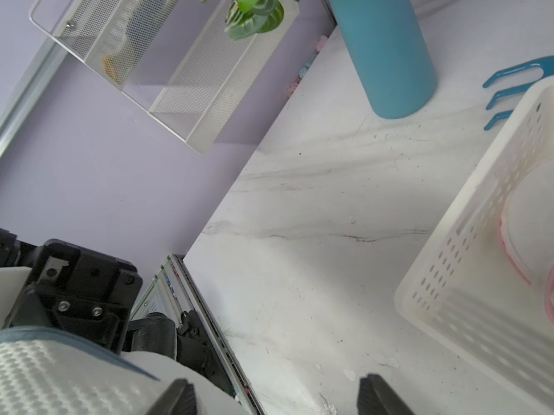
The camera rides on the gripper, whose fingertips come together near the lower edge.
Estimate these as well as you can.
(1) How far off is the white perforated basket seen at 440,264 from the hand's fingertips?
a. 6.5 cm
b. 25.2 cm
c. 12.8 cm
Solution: b
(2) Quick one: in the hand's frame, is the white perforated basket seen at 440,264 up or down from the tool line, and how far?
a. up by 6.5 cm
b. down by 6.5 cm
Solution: b
